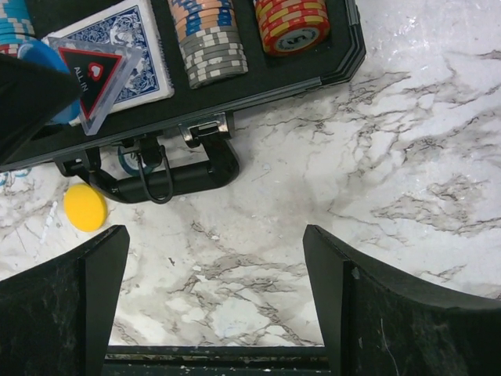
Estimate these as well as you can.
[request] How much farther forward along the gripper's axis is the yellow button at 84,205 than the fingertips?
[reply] Around 12.6 cm forward.
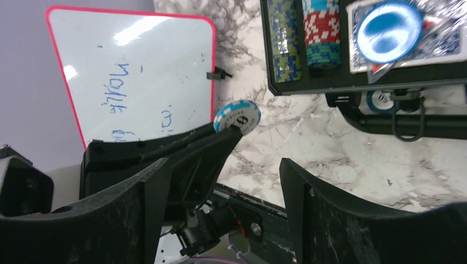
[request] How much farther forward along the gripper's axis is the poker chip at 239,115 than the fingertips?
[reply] Around 5.1 cm forward.
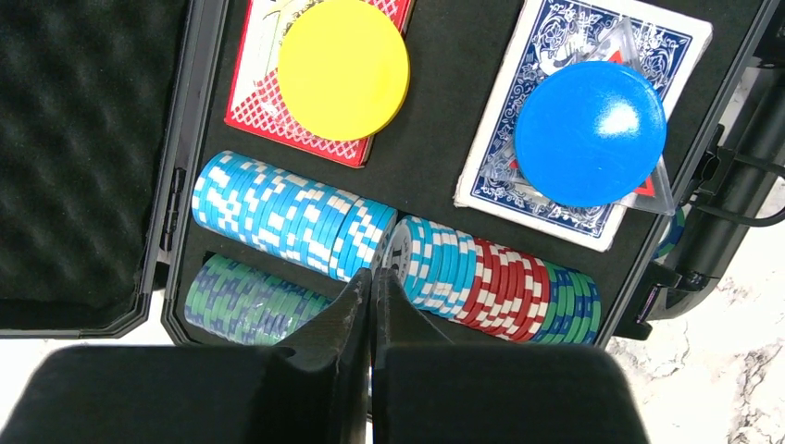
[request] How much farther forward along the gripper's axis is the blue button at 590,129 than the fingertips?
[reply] Around 3.2 cm forward.
